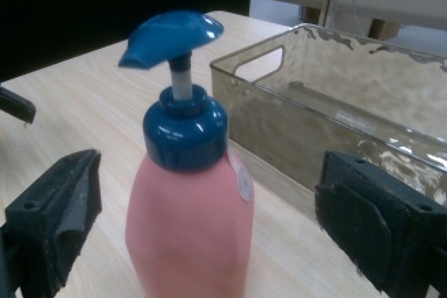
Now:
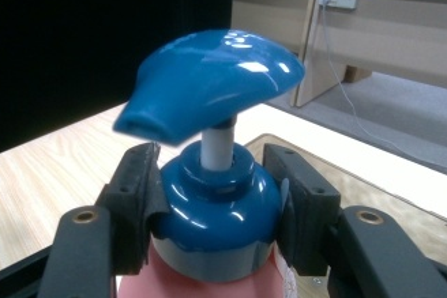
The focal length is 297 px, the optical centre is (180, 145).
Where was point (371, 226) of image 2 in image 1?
on the gripper
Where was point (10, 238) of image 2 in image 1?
[49, 131]
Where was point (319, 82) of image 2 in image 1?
hidden
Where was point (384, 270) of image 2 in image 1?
on the gripper
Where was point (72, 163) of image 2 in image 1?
[103, 77]
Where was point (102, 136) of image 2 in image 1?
hidden
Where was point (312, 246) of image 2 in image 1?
on the gripper
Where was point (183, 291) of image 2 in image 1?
moved
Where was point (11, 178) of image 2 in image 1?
[45, 89]
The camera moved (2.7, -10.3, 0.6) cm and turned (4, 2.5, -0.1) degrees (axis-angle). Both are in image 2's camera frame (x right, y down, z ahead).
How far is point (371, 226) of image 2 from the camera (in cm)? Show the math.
Same point in image 1: it moves with the camera, so can't triangulate
Depth by eye ≈ 6.1 cm
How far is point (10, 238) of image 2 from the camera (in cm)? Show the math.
Same point in image 1: (49, 131)
Lens distortion: small
With the camera's turn undone = (49, 131) rotated by (-4, -2.5, 0.1) degrees = (33, 151)
Shift in y = 151 - 238 = -87 px
Pixels from centre = 151 - 145 = 6 px
Depth = (focal length · move down - pixels from centre · move ahead) / shift = (297 · (-10.3) - 6 · 0.6) / (-87) = (-3059.1 - 3.6) / (-87) = -3062.7 / (-87) = 35.2 cm
